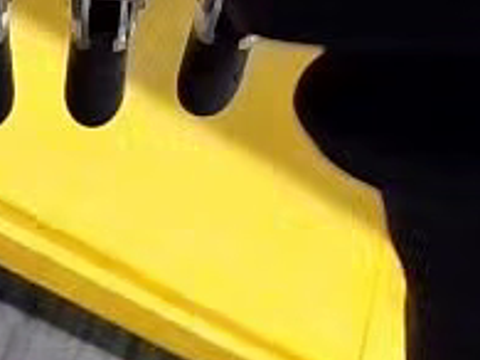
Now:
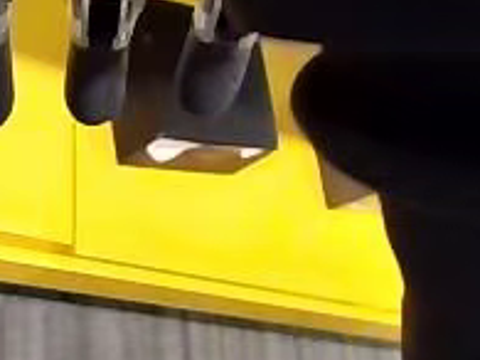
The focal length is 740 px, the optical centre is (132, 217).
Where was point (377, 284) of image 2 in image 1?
out of view
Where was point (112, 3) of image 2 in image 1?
on the gripper
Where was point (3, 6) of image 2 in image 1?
on the gripper
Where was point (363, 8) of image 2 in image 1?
on the gripper
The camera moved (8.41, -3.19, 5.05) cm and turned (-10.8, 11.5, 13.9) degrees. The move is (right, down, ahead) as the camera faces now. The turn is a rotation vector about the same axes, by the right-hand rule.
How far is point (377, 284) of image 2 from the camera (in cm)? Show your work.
Same point in image 1: out of view, so can't triangulate
Depth ≈ 57.8 cm
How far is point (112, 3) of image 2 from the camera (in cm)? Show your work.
Same point in image 1: it moves with the camera, so can't triangulate
Depth ≈ 15.8 cm
